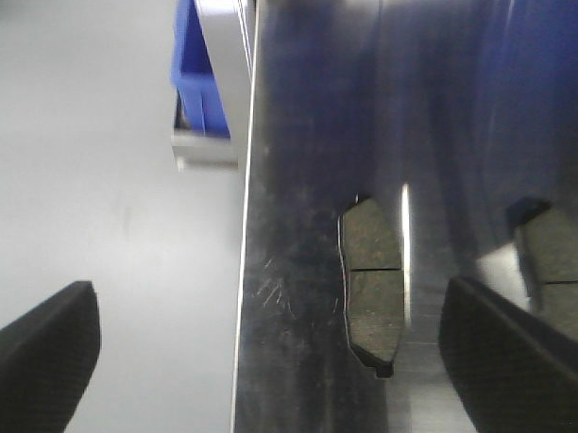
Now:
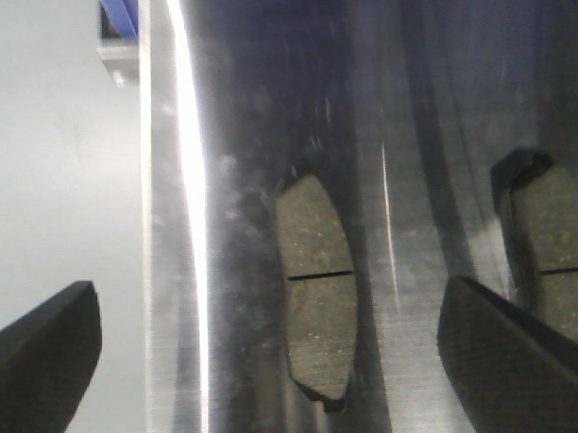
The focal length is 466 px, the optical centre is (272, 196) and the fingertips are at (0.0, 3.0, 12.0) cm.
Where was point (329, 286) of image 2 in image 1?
[383, 277]
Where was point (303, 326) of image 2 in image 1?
[363, 305]
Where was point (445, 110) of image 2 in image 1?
[466, 167]
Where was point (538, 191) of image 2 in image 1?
[540, 223]
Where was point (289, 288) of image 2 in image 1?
[352, 276]
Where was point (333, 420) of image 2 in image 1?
[383, 385]
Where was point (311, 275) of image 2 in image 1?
[369, 269]
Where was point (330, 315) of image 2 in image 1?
[383, 298]
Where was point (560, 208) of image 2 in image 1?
[558, 237]
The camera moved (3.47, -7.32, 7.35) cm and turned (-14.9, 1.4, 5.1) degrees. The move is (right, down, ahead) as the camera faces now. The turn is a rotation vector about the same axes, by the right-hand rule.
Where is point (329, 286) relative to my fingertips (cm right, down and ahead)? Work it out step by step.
Match in image 1: (383, 277)
Lens distortion: small
Without the rotation = (383, 277) rotated by (14.9, -1.4, -5.1) degrees = (371, 145)
Parallax in y = 145 - 286 = -141 px
Pixels from centre = 145 - 196 = -51 px
Depth = (focal length * move down - pixels from centre * move ahead) / parallax = (466 * (-7.32) - (-51) * 7.35) / (-141) = (-3411.12 - (-374.85)) / (-141) = -3036.27 / (-141) = 21.5 cm
Right of the camera = (x - centre x) * depth / focal length = (329 - 272) * 21.5 / 466 = 2.6 cm
Down from the camera = (y - centre y) * depth / focal length = (286 - 196) * 21.5 / 466 = 4.2 cm
From the fingertips = (right, down, depth) - fingertips = (2.6, 4.2, 21.5) - (0.0, 3.0, 12.0) = (2.6, 1.2, 9.5) cm
Between the fingers? no
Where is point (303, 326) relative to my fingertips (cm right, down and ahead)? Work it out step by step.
Match in image 1: (363, 305)
Lens distortion: small
Without the rotation = (363, 305) rotated by (14.9, -1.4, -5.1) degrees = (353, 174)
Parallax in y = 174 - 326 = -152 px
Pixels from centre = 174 - 196 = -22 px
Depth = (focal length * move down - pixels from centre * move ahead) / parallax = (466 * (-7.32) - (-22) * 7.35) / (-152) = (-3411.12 - (-161.7)) / (-152) = -3249.42 / (-152) = 21.4 cm
Right of the camera = (x - centre x) * depth / focal length = (303 - 272) * 21.4 / 466 = 1.4 cm
Down from the camera = (y - centre y) * depth / focal length = (326 - 196) * 21.4 / 466 = 6.0 cm
From the fingertips = (right, down, depth) - fingertips = (1.4, 6.0, 21.4) - (0.0, 3.0, 12.0) = (1.4, 3.0, 9.4) cm
Between the fingers? no
